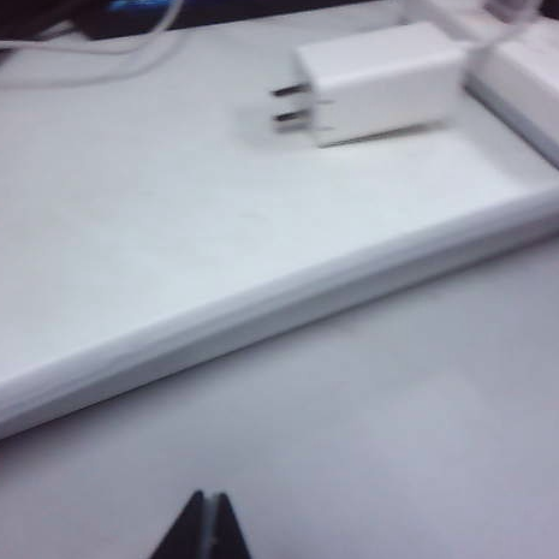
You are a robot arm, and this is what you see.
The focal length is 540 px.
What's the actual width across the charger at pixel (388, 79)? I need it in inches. 1.9 inches
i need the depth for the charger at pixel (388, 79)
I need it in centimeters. 23.4 centimeters
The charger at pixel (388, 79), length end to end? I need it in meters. 0.077 meters
